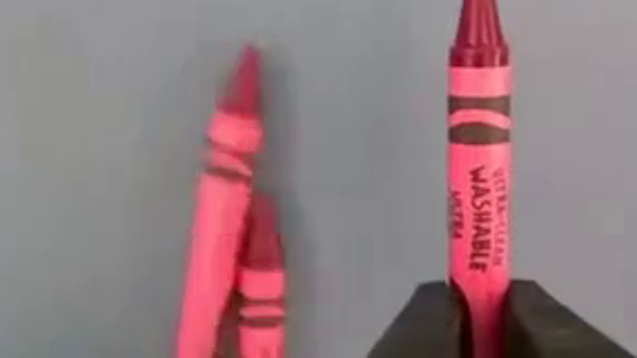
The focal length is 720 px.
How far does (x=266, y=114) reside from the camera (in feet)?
0.450

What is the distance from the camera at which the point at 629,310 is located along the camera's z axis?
0.146m

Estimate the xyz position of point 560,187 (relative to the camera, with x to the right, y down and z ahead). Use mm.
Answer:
(48, 2, 140)

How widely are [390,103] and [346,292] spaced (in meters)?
0.039

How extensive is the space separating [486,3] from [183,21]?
6.1cm

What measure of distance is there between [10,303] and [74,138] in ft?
0.116

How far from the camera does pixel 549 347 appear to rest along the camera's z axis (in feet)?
0.258

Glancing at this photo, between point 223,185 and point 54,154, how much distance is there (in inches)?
1.25

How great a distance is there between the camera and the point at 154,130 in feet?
0.453

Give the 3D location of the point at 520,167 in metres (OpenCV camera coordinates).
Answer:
(0.040, -0.002, 0.139)

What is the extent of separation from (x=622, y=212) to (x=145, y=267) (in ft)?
0.312

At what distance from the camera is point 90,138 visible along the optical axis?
0.139 metres

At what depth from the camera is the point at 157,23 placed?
0.439ft

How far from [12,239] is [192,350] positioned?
0.039m

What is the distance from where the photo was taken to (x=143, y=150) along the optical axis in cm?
13.9

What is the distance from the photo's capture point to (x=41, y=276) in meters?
0.145

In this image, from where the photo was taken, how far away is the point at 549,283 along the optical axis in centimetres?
14.5

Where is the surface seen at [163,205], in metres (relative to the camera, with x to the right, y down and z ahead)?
(-0.029, 0.005, 0.141)
